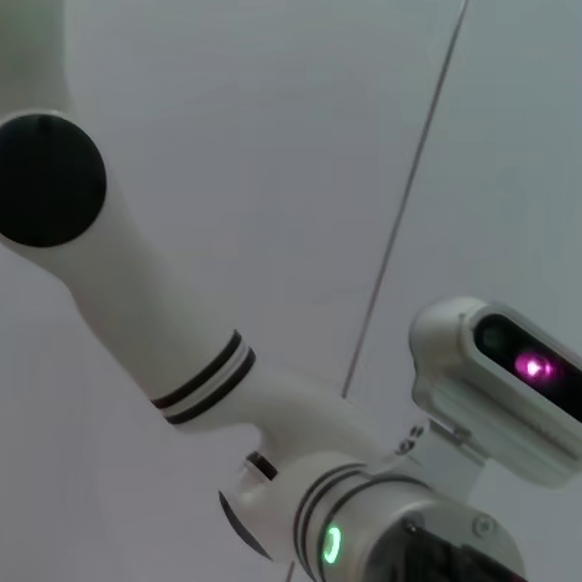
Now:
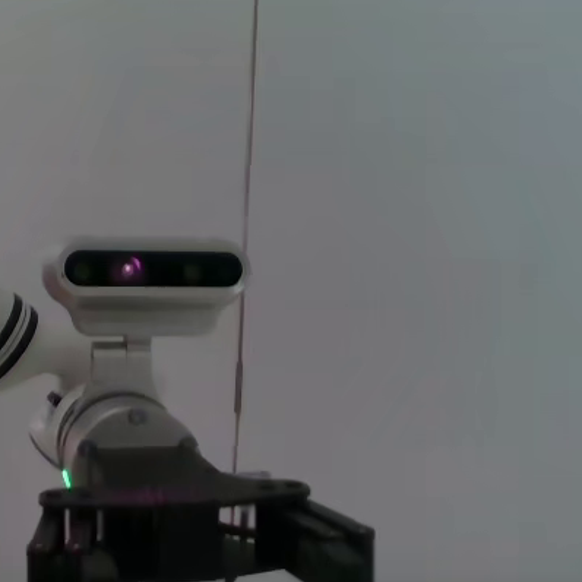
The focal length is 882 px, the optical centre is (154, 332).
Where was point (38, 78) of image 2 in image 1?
[201, 135]
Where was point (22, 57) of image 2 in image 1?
[191, 112]
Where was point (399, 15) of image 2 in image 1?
[567, 158]
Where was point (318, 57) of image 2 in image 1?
[476, 179]
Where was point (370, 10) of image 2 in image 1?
[539, 147]
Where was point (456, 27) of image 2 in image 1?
out of view
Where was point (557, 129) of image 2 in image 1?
out of view
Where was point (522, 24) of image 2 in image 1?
out of view
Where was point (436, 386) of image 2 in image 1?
[518, 532]
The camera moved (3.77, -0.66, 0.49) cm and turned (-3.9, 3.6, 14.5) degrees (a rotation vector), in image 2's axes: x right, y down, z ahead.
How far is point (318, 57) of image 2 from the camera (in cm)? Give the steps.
Same point in image 1: (476, 179)
Lens distortion: small
Without the rotation = (476, 179) rotated by (3.9, -3.6, -14.5) degrees = (364, 51)
Shift in x = 364 - 318 = 46 px
Pixels from centre = 364 - 154 = 210 px
Depth = (focal length * move right - pixels from centre * move ahead) / shift = (882 * 3.77 - 210 * 0.49) / 46 = (3325.14 - 102.9) / 46 = 3222.24 / 46 = 70.0 cm
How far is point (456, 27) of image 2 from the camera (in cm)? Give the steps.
Same point in image 1: out of view, so can't triangulate
Estimated depth: about 71.7 cm
